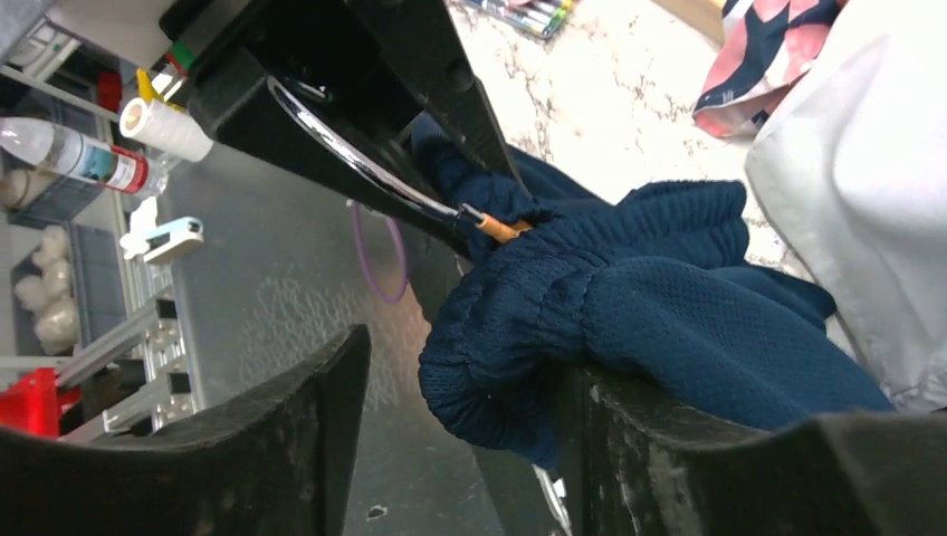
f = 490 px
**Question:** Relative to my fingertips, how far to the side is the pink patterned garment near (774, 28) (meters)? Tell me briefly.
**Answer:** Estimate: 0.227 meters right.

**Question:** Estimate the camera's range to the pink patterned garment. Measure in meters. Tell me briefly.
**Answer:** Approximately 0.354 meters.

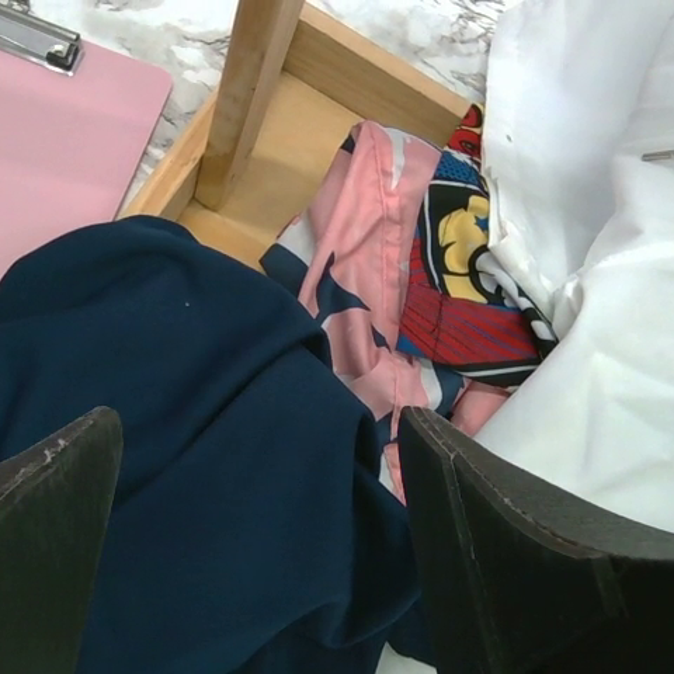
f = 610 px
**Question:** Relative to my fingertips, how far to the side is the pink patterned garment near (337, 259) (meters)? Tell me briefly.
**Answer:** Estimate: 0.031 meters right.

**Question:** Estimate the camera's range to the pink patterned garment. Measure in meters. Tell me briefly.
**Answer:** Approximately 0.305 meters.

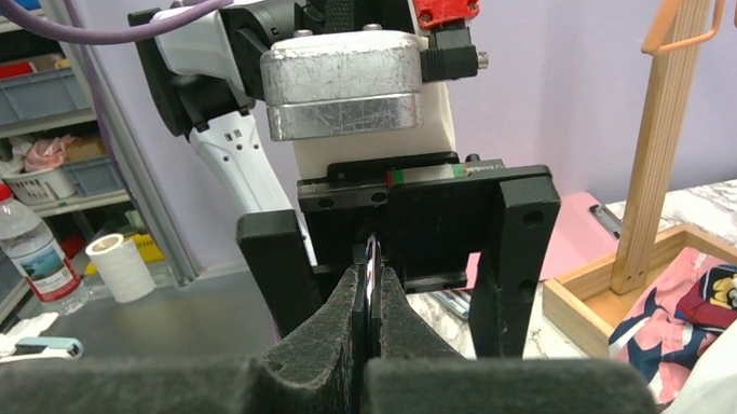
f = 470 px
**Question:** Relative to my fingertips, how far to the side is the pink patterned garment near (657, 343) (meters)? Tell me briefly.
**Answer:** Estimate: 0.251 meters right.

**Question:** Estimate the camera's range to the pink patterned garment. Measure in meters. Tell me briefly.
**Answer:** Approximately 0.429 meters.

